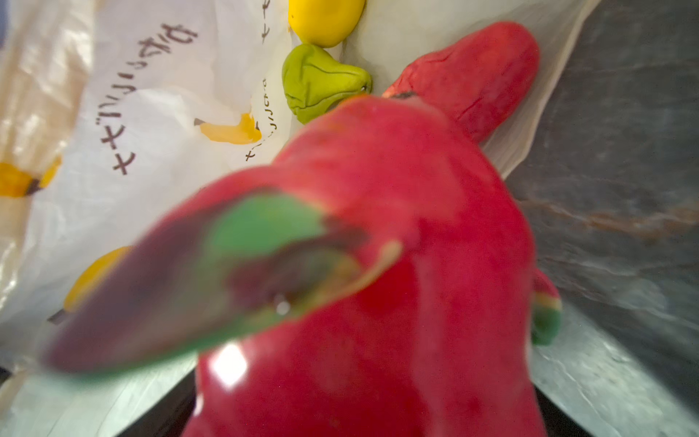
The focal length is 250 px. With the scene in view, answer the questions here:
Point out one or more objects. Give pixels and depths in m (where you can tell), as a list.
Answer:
- yellow fruit (325, 18): 0.204 m
- green lumpy fruit (322, 83): 0.208 m
- red dragon fruit (397, 265)

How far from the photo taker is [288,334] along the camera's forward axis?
6.4 centimetres

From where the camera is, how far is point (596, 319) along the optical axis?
9.9 cm

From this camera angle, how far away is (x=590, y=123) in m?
0.097

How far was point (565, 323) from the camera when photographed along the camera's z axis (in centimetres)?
10.8

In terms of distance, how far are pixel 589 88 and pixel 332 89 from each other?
16.3 cm

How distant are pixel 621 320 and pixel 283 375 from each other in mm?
124

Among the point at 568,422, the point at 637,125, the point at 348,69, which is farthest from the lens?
the point at 348,69

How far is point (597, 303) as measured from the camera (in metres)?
0.099

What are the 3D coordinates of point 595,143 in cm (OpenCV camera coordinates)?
(9.5, -2.5, 9.6)

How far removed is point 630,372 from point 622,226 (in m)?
0.052

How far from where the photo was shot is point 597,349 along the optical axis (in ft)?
0.328

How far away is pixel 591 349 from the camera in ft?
0.334

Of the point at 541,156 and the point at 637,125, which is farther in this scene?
the point at 541,156

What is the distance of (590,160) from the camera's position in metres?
0.098

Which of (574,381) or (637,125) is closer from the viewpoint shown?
(637,125)

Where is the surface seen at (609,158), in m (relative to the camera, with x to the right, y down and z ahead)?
(0.098, -0.019, 0.093)

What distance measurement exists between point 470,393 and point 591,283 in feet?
0.270
